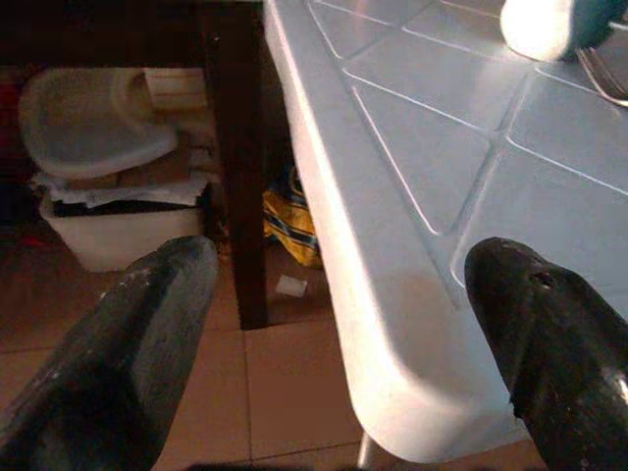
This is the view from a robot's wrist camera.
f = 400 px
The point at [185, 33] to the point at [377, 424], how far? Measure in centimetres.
From the point at [185, 33] to the point at [377, 424] it is 42.3 cm.
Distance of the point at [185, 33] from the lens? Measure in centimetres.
The camera is separated from the point at [185, 33] by 41.6 cm.
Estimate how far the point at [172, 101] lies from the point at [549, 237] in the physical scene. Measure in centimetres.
The direct distance between the point at [549, 237] and the point at [172, 101] works out to 89.5 cm.
